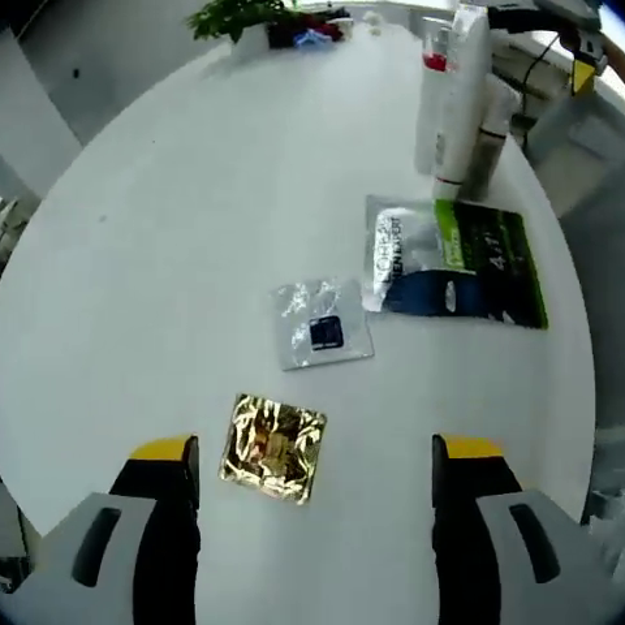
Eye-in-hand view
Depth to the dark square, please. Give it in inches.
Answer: 7.5 inches
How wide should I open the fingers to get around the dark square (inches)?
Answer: 0.8 inches
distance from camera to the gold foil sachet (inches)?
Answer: 6.5 inches
